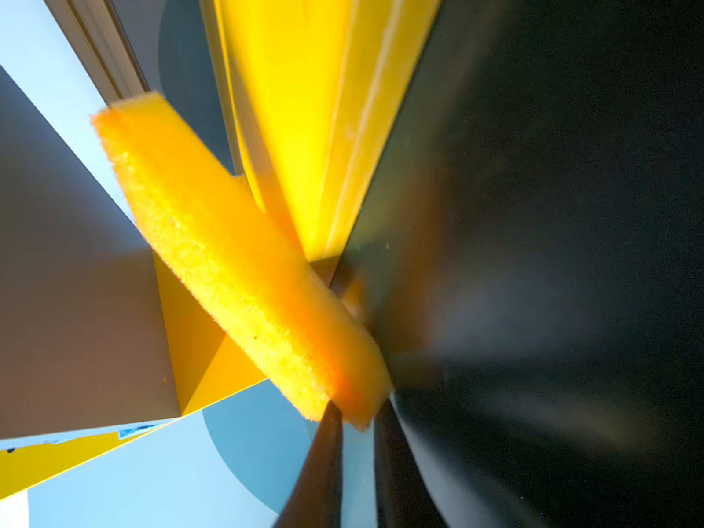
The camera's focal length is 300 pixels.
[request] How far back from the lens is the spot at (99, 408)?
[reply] 18.5cm
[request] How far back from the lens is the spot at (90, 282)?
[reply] 21.1cm
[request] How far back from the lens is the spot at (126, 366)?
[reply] 23.4cm
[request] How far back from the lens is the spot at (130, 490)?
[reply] 62.0cm
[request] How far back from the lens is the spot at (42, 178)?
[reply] 18.3cm
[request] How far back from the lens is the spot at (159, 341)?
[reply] 32.3cm
